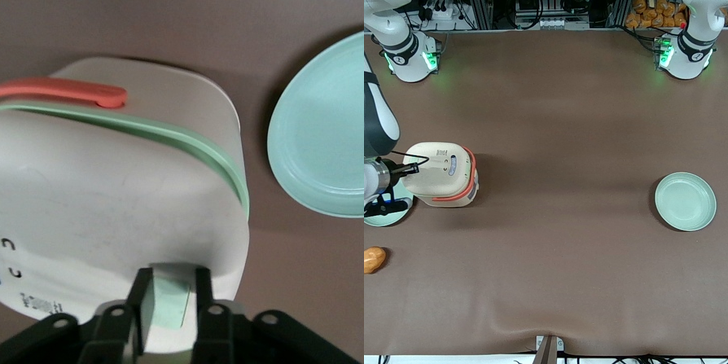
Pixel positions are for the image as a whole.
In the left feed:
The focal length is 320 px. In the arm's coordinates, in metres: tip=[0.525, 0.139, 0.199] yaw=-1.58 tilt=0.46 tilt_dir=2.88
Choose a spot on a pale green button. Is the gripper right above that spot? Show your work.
Pale green button: at (175, 305)
Going straight down, the gripper lands at: (182, 253)
Error right in the picture ≈ -0.005 m
Error up in the picture ≈ -0.040 m
Picture right, in the arm's axes = (cos(yaw), sin(yaw)) = (cos(-1.58), sin(-1.58)) = (-0.009, -1.000)
Picture up, in the arm's axes = (-sin(yaw), cos(yaw)) = (1.000, -0.009)
Move = error right * picture right + error up * picture up = -0.005 * (-0.009, -1.000) + (-0.040) * (1.000, -0.009) = (-0.040, 0.005) m
New position = tip + move = (0.525, 0.139) + (-0.040, 0.005) = (0.485, 0.144) m
Length of the move = sqrt((-0.040)^2 + 0.005^2) = 0.040 m
Lined up (within 0.02 m)? 0.040 >= 0.02, so no
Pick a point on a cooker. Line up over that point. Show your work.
Cooker: at (95, 208)
Going straight down, the gripper lands at: (182, 253)
Error right in the picture ≈ -0.044 m
Error up in the picture ≈ 0.025 m
Picture right, in the arm's axes = (cos(yaw), sin(yaw)) = (cos(-1.58), sin(-1.58)) = (-0.009, -1.000)
Picture up, in the arm's axes = (-sin(yaw), cos(yaw)) = (1.000, -0.009)
Move = error right * picture right + error up * picture up = -0.044 * (-0.009, -1.000) + 0.025 * (1.000, -0.009) = (0.025, 0.044) m
New position = tip + move = (0.525, 0.139) + (0.025, 0.044) = (0.550, 0.183) m
Length of the move = sqrt(0.025^2 + 0.044^2) = 0.051 m
Lined up already (within 0.02 m)? 0.051 >= 0.02, so no
